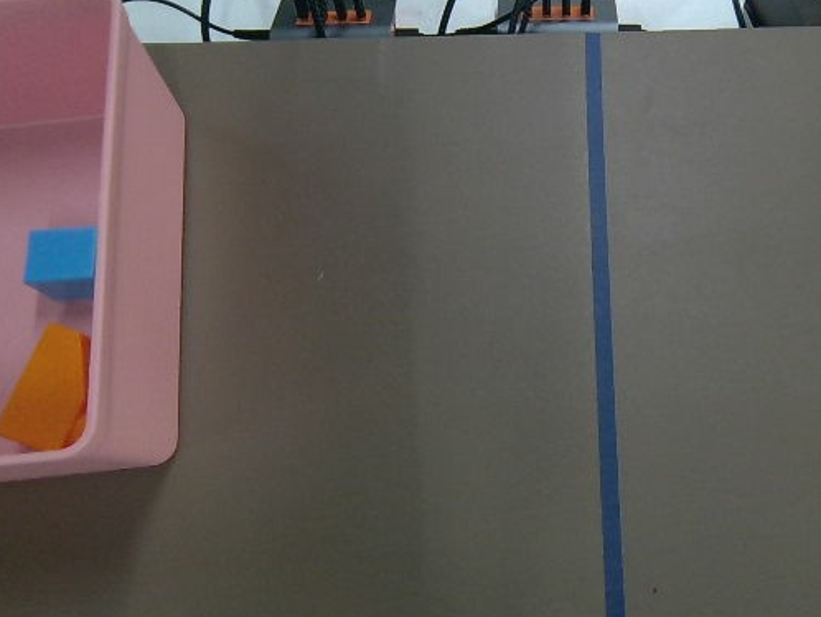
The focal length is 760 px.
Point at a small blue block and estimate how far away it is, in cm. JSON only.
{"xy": [63, 254], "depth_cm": 41.5}
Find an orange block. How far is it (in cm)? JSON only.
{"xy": [45, 414], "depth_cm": 39.1}
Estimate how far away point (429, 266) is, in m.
0.450
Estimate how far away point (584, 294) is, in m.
0.445
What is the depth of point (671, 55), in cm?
49.3
